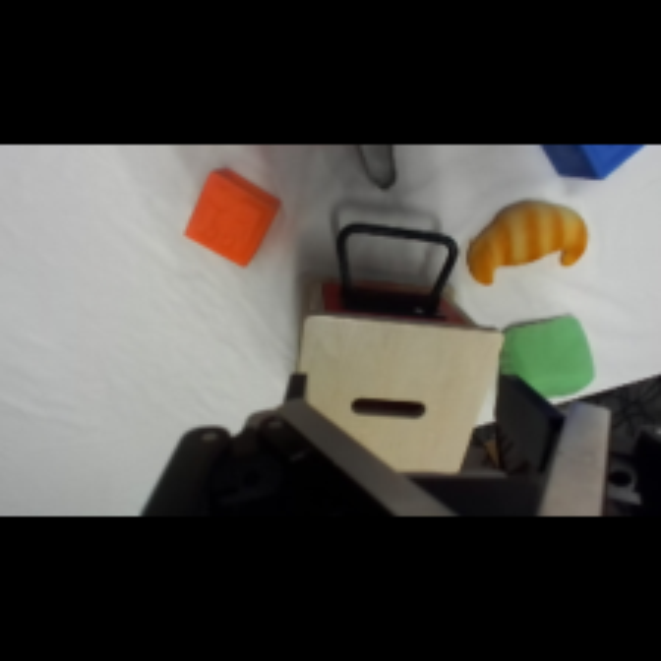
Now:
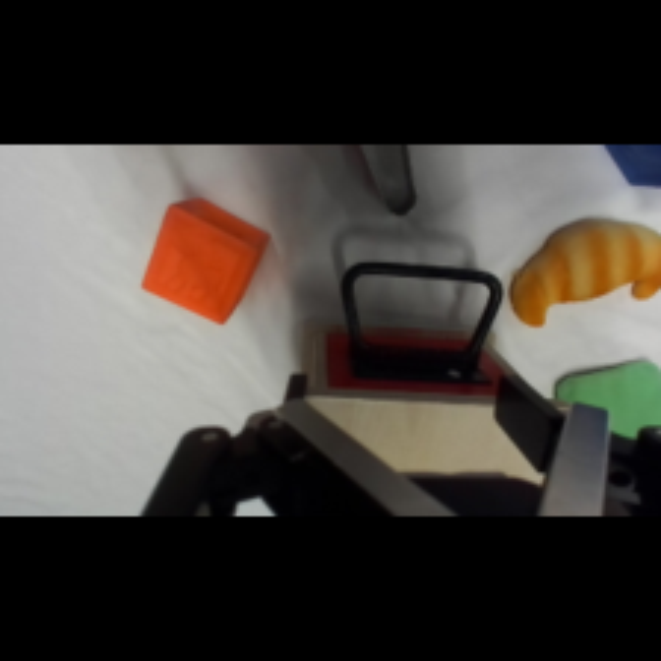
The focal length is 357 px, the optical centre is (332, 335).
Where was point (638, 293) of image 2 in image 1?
[565, 261]
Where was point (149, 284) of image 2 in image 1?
[190, 232]
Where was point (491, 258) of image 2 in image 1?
[453, 228]
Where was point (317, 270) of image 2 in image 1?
[317, 231]
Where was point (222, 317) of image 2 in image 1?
[245, 261]
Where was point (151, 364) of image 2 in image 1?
[178, 305]
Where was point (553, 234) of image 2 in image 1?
[500, 212]
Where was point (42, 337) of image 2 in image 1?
[89, 278]
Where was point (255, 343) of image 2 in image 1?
[264, 290]
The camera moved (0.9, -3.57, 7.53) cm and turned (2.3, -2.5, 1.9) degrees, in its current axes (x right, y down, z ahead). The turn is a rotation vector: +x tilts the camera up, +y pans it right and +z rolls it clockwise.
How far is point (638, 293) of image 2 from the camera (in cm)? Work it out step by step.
Same point in image 1: (565, 261)
Lens distortion: small
Corrected for the turn = (565, 261) rotated by (-2.3, 2.5, -1.9) degrees = (583, 266)
Parallax in x = 583 - 638 = -55 px
Pixels from centre = 583 - 332 = 251 px
Depth = (focal length * move right - pixels from centre * move ahead) / parallax = (357 * 0.9 - 251 * 7.53) / (-55) = (321.3 - 1890.03) / (-55) = -1568.73 / (-55) = 28.5 cm
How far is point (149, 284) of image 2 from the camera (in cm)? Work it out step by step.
Same point in image 1: (190, 232)
Lens distortion: small
Corrected for the turn = (190, 232) rotated by (-2.3, 2.5, -1.9) degrees = (206, 253)
Parallax in x = 206 - 149 = 57 px
Pixels from centre = 206 - 332 = -126 px
Depth = (focal length * move right - pixels from centre * move ahead) / parallax = (357 * 0.9 - (-126) * 7.53) / 57 = (321.3 - (-948.78)) / 57 = 1270.08 / 57 = 22.3 cm
